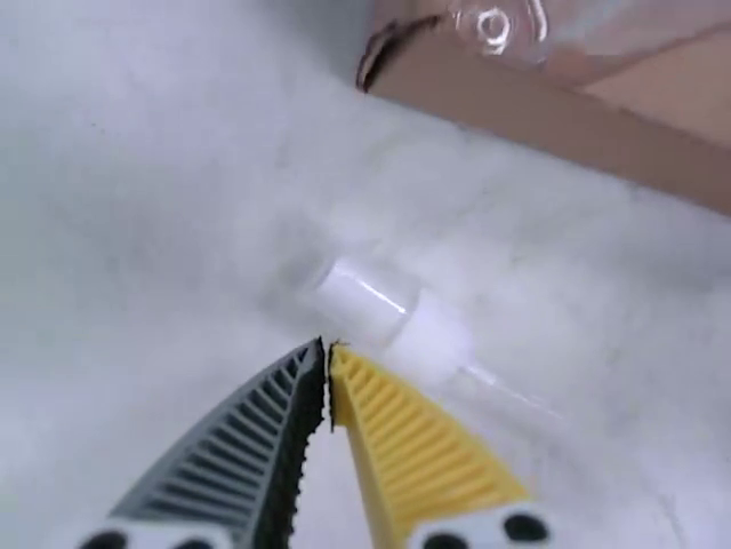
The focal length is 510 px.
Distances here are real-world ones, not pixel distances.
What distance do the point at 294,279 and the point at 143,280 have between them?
0.130 feet

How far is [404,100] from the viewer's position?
5.55 inches

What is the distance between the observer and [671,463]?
0.581 feet

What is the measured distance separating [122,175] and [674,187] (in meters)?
0.16

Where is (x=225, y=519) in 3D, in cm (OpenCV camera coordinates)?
(-2.2, 3.7, 8.0)

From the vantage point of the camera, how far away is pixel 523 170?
0.16 meters

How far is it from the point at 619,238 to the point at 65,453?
0.17 metres

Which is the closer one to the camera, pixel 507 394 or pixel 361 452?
pixel 361 452

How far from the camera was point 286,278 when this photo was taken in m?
0.14

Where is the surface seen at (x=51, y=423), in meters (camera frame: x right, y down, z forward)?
(-0.082, 0.039, 0.135)

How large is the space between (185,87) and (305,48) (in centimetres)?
3.4

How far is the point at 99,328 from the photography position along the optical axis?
136 millimetres

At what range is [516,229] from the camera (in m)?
0.16

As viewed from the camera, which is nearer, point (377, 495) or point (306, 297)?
point (377, 495)

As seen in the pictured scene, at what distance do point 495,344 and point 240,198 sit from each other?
87mm

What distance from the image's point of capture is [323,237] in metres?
0.15

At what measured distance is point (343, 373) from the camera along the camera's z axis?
120 millimetres

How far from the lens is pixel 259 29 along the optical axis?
13.8cm

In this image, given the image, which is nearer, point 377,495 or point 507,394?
point 377,495

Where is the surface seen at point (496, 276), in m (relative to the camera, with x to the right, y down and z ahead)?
(0.040, 0.000, 0.157)

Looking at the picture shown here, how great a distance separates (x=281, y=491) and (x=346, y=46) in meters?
0.11
